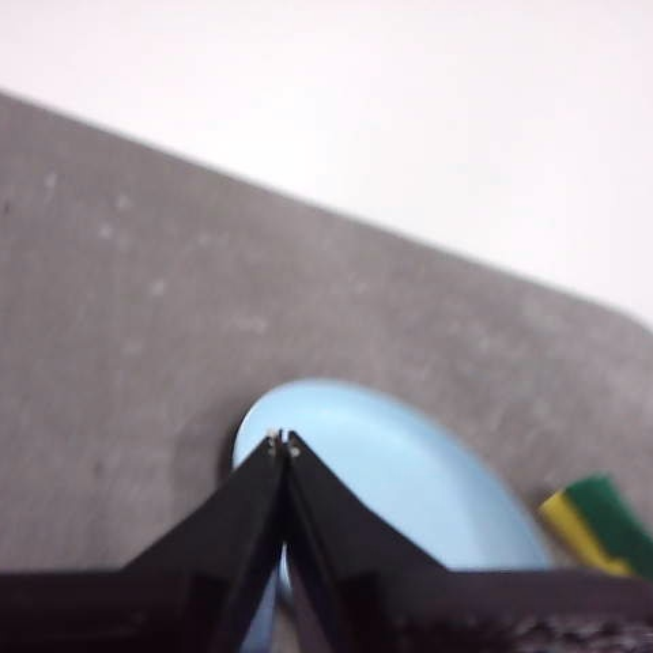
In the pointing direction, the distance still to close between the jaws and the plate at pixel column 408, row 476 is 239 mm.
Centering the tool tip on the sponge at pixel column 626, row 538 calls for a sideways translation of 232 mm right.
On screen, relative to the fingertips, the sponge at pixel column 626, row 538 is lower.
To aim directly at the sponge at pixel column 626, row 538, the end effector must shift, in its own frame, down.
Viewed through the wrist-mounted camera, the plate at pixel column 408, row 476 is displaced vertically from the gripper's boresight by 168 mm down.
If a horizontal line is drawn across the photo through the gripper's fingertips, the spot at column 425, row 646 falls below it.
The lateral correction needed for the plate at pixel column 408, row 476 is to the right.
